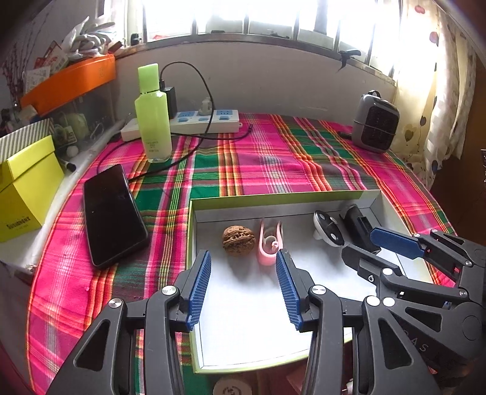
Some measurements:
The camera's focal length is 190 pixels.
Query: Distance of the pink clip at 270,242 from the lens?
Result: I'd say 17.2 cm.
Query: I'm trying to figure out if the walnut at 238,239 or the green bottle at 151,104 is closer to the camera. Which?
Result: The walnut is closest.
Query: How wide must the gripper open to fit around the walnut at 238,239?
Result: Best guess: 2.9 cm.
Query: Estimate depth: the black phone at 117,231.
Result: Close to 17.1 cm.
